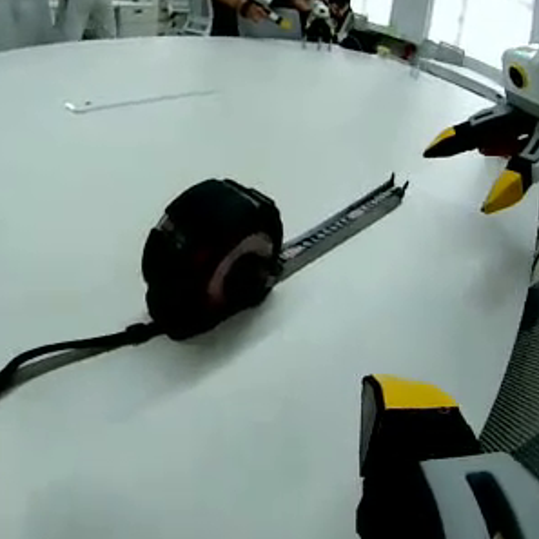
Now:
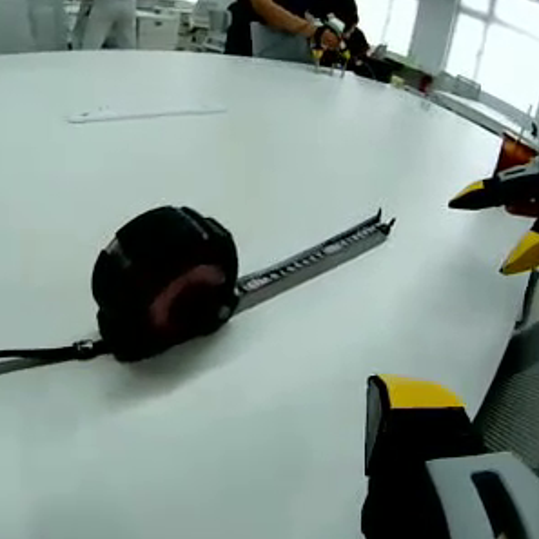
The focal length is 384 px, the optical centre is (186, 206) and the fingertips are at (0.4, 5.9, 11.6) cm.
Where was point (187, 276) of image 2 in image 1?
[240, 247]
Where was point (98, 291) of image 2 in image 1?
[149, 271]
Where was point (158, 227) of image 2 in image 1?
[209, 201]
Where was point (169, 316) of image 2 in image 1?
[224, 289]
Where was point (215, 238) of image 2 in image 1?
[263, 206]
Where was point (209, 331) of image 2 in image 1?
[257, 302]
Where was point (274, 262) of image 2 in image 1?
[305, 230]
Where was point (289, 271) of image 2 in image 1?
[319, 238]
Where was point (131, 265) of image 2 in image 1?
[185, 241]
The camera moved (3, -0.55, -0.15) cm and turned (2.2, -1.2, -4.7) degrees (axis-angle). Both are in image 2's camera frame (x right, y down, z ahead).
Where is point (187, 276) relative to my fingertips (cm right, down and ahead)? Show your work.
Match in image 1: (240, 247)
Lens distortion: small
Corrected for the turn = (240, 247) rotated by (-2.2, 1.2, 4.7) degrees = (244, 267)
Shift in x = 244 - 187 = 57 px
Pixels from centre = 244 - 186 = 58 px
Depth = (focal length × move right - pixels from centre × move ahead) / shift = (384 × 3 - 58 × (-0.15)) / 57 = (1152 - (-8.7)) / 57 = 1160.7 / 57 = 20.4 cm
Right of the camera = (x - centre x) × depth / focal length = (187 - 186) × 20.4 / 384 = 0.1 cm
Down from the camera = (y - centre y) × depth / focal length = (276 - 206) × 20.4 / 384 = 3.7 cm
Offset = (right, down, depth) - fingertips = (0.1, 3.7, 20.4) - (0.4, 5.9, 11.6) = (-0.3, -2.2, 8.8) cm
Between the fingers? no
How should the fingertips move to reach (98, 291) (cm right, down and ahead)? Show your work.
Match in image 1: (149, 271)
Lens distortion: small
Corrected for the turn = (149, 271) rotated by (-2.2, 1.2, 4.7) degrees = (151, 283)
Shift in x = 151 - 98 = 53 px
Pixels from centre = 151 - 186 = -35 px
Depth = (focal length × move right - pixels from centre × move ahead) / shift = (384 × 3 - (-35) × (-0.15)) / 53 = (1152 - 5.25) / 53 = 1146.75 / 53 = 21.6 cm
Right of the camera ≈ -5.0 cm
Down from the camera ≈ 4.9 cm
Offset = (right, down, depth) - fingertips = (-5.0, 4.9, 21.6) - (0.4, 5.9, 11.6) = (-5.4, -1.0, 10.0) cm
Between the fingers? no
